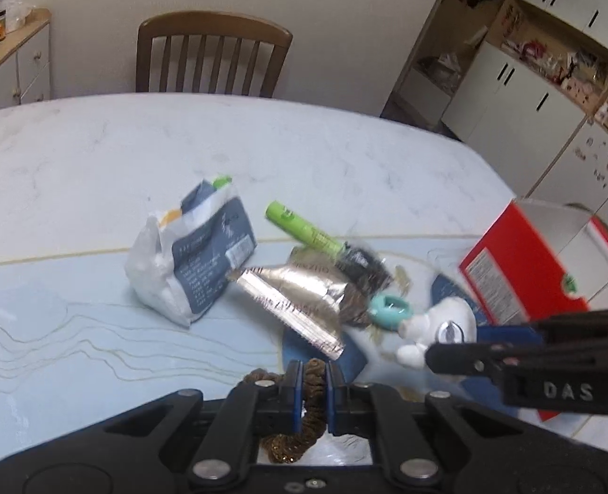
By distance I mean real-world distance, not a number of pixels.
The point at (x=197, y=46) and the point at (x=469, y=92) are 214 centimeters apart.
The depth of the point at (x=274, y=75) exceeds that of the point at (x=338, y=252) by 69 centimeters.
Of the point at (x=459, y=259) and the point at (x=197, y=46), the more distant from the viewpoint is the point at (x=197, y=46).
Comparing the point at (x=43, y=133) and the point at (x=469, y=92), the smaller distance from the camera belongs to the point at (x=43, y=133).
